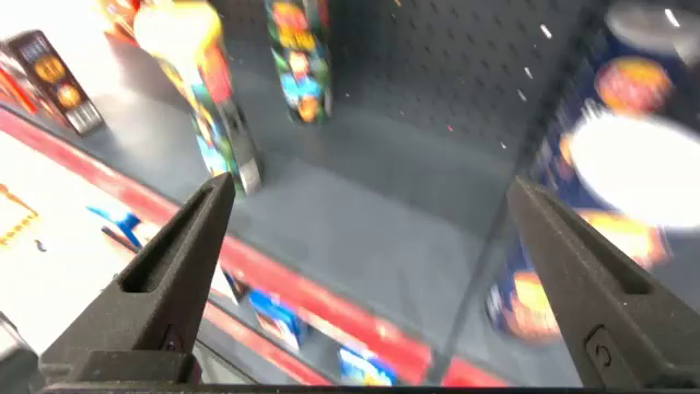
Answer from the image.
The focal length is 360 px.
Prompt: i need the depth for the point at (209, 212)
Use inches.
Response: Around 4.0 in.

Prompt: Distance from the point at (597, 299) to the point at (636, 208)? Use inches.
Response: About 5.9 in apart.

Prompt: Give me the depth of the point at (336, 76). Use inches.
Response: 21.9 in from the camera.

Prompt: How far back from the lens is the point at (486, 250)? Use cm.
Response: Roughly 38.7 cm from the viewpoint.

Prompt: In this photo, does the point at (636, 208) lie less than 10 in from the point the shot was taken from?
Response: Yep

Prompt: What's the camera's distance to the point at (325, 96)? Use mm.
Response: The point at (325, 96) sits about 518 mm away.

